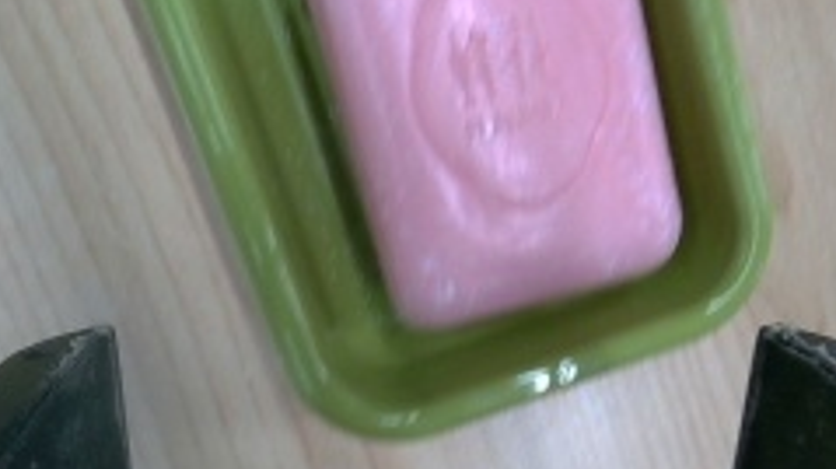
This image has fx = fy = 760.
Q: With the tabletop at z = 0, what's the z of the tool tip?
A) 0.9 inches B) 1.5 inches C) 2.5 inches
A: C) 2.5 inches
